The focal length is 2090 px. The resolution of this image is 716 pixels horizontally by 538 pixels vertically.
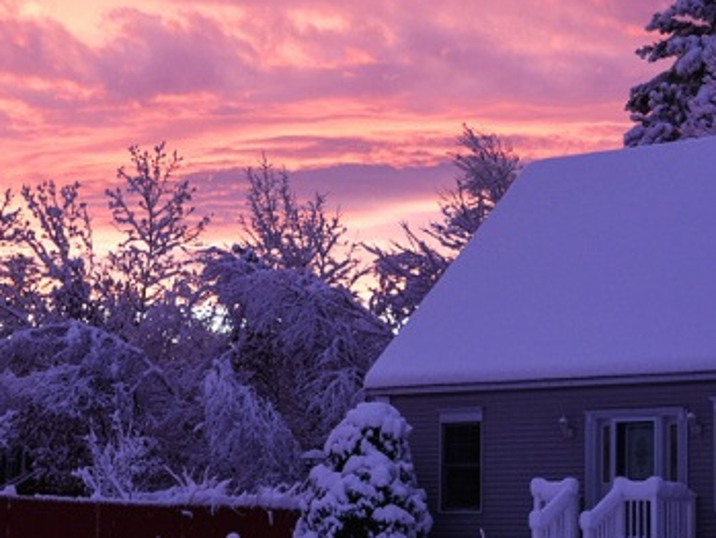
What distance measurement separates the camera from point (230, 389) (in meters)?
48.1

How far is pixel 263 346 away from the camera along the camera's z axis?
166 ft

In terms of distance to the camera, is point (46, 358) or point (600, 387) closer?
point (600, 387)

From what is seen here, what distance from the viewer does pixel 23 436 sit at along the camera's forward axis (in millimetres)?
52753

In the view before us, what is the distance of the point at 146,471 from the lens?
50259 millimetres

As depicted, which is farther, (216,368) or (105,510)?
(216,368)

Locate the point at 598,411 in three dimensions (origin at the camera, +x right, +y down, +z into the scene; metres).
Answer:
(3.88, 2.30, 34.25)

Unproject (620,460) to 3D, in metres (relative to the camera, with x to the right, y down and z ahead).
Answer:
(4.23, 3.09, 34.21)

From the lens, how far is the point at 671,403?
110ft

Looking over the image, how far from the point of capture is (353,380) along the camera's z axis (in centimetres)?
4904

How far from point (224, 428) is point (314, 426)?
2.82 m

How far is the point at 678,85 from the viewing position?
58.5 m

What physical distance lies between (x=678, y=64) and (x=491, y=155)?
19.5ft

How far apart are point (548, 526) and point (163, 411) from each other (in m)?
20.6

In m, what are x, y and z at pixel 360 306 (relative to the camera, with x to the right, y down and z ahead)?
(0.04, 0.91, 50.56)

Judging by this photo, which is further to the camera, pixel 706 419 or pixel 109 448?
pixel 109 448

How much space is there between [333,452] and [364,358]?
15.1 m

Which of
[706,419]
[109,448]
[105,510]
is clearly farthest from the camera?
[109,448]

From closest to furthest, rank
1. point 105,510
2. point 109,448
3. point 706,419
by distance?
1. point 706,419
2. point 105,510
3. point 109,448

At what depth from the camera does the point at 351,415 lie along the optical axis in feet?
116

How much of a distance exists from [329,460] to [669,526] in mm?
6122

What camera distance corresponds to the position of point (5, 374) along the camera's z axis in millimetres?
51122

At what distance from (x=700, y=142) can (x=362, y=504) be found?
33.2 feet
